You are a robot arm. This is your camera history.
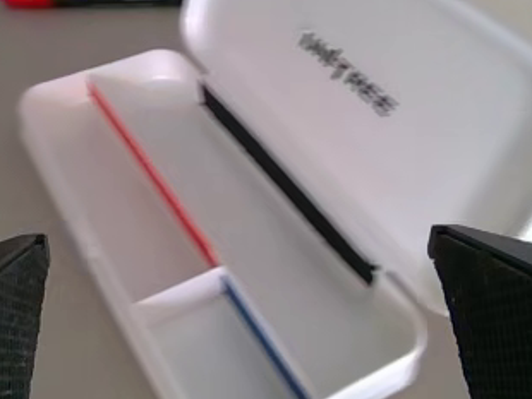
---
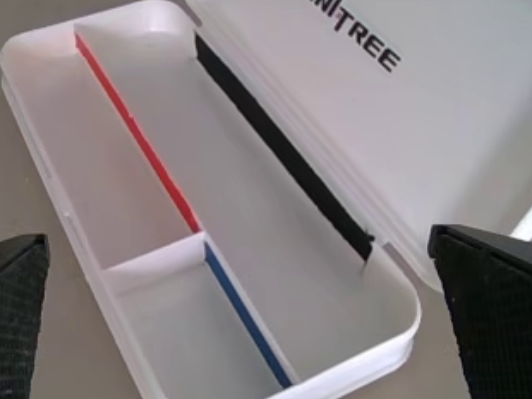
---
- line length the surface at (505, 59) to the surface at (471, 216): 47 mm.
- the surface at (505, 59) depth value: 185 mm.
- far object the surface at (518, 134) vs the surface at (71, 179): The surface at (71, 179).
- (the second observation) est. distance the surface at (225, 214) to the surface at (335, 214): 40 mm.
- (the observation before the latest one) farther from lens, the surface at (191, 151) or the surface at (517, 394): The surface at (191, 151).
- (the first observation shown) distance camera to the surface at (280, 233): 278 mm.
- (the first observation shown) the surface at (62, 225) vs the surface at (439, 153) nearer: The surface at (439, 153).
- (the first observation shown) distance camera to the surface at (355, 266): 261 mm.
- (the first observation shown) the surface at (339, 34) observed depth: 256 mm.
